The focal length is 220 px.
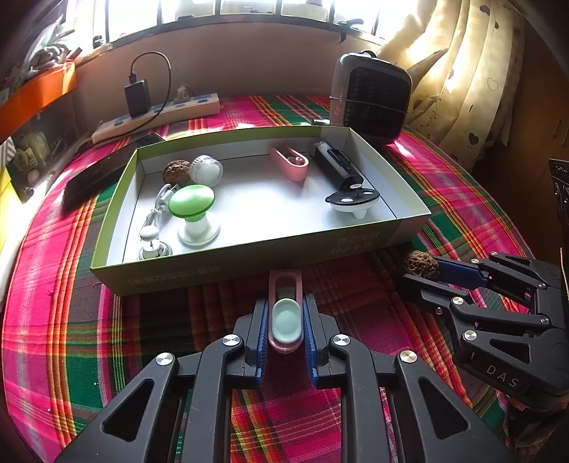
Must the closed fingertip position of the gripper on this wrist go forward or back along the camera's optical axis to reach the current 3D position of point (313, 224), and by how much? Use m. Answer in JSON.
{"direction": "forward", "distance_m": 0.041}

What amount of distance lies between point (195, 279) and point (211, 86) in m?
0.49

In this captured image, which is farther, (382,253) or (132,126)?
(132,126)

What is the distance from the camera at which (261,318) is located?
94 millimetres

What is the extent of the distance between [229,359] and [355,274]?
106 mm

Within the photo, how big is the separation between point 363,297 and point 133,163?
22.8cm

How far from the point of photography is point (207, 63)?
1.159ft

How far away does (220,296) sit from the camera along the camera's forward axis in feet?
0.42

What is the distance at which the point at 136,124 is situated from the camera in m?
0.28

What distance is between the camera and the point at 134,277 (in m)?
0.10

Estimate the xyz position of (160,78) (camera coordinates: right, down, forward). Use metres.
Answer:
(-0.285, -0.375, 0.340)

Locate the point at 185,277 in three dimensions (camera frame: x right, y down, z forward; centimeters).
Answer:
(-5.8, 2.1, 11.8)

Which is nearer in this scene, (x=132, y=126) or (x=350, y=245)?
(x=350, y=245)

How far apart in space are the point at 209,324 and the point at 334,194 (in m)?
0.14

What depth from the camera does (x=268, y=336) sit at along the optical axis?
0.10m

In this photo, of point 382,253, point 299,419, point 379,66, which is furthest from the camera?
point 379,66

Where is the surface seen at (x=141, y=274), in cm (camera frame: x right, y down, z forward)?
(-8.1, 1.9, 10.4)

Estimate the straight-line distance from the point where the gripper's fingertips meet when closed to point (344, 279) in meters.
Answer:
0.04

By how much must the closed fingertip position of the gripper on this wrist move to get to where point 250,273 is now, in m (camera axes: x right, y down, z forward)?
(-0.021, -0.015, 0.003)

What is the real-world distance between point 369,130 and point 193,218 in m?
0.27

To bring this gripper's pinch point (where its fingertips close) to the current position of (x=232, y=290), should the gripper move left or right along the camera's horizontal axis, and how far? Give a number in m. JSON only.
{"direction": "left", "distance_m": 0.032}

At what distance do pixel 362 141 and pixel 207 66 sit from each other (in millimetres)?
419

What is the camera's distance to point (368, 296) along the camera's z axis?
137 mm

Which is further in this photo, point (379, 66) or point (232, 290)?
point (379, 66)

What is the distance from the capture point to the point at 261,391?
0.317ft

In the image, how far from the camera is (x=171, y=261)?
0.10 meters

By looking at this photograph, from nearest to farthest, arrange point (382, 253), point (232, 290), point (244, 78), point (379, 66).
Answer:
point (232, 290), point (382, 253), point (379, 66), point (244, 78)
